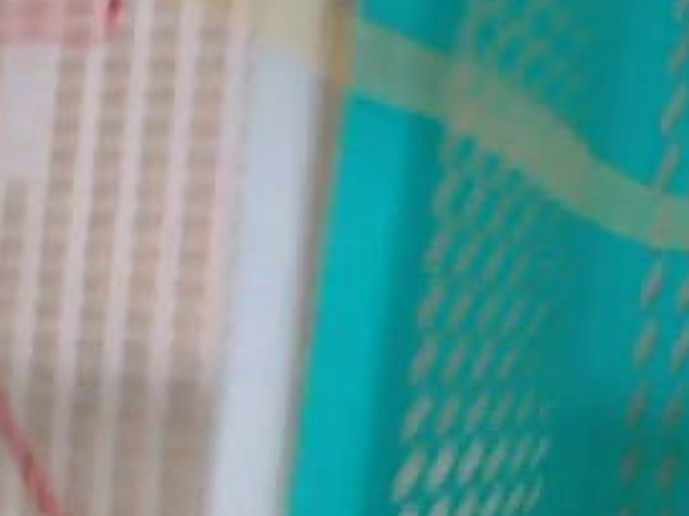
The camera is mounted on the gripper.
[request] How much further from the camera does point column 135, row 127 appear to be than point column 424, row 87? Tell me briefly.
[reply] About 5.1 in.
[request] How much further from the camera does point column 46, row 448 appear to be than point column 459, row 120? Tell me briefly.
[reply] About 4.6 in.
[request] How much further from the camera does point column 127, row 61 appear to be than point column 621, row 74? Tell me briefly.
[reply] About 1.9 in.
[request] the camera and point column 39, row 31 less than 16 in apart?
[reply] Yes.
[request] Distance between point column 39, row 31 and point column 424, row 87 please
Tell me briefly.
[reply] Looks like 7.3 in.
